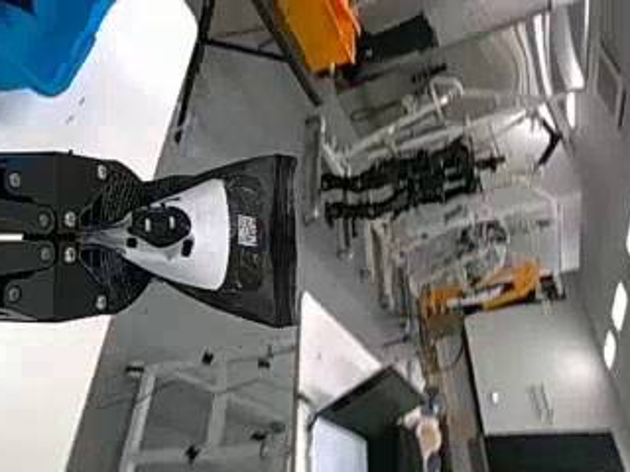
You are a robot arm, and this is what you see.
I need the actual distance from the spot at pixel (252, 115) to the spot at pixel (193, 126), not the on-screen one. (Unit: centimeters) Roughly 72.6 centimeters.
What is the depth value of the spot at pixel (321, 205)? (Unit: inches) Roughly 134.2 inches.
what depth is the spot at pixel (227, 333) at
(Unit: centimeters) Roughly 196.6 centimeters.
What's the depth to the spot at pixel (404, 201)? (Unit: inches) Roughly 131.6 inches.
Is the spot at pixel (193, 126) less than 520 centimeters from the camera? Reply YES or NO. YES.
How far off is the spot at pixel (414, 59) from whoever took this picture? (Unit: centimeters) Roughly 483.0 centimeters.
